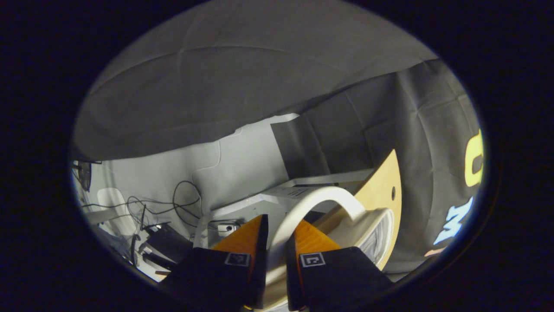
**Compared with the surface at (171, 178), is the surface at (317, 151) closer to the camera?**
No.

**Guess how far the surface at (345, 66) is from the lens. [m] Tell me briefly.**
Depth: 0.452 meters.

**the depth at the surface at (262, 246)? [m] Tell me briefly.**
The camera is 0.084 meters from the surface at (262, 246).

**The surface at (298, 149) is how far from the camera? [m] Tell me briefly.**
Estimated at 1.382 meters.

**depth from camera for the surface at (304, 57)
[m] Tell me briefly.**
0.374 meters, roughly.

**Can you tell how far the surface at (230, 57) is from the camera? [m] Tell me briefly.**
Somewhere near 0.284 meters.

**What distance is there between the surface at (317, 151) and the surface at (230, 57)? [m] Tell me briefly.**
Close to 1.122 meters.

